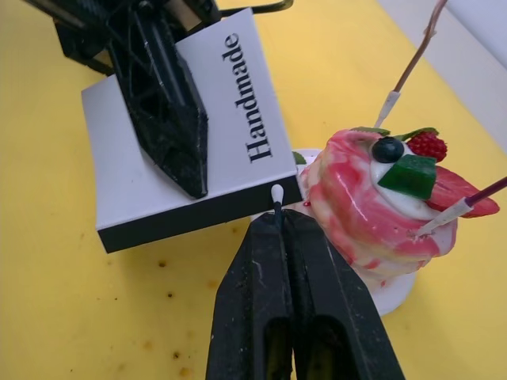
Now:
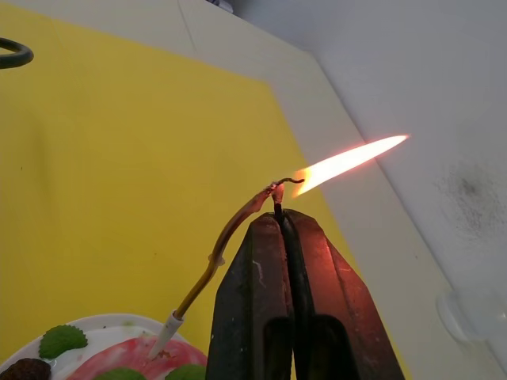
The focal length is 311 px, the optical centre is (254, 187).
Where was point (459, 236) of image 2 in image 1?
out of view
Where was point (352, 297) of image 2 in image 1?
on the gripper
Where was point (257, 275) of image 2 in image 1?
on the gripper
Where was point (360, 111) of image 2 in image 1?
[475, 11]
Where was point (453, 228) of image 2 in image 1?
out of view
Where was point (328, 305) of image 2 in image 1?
on the gripper
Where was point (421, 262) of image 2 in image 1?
out of view
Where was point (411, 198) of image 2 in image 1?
out of view
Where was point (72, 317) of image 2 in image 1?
hidden
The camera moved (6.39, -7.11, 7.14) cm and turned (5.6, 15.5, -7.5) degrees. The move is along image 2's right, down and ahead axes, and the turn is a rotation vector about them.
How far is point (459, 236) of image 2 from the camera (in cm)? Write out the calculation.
In image 1: out of view, so can't triangulate
Depth ≈ 52.4 cm
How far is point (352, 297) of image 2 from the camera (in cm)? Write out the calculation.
In image 1: it moves with the camera, so can't triangulate
Depth ≈ 6.4 cm
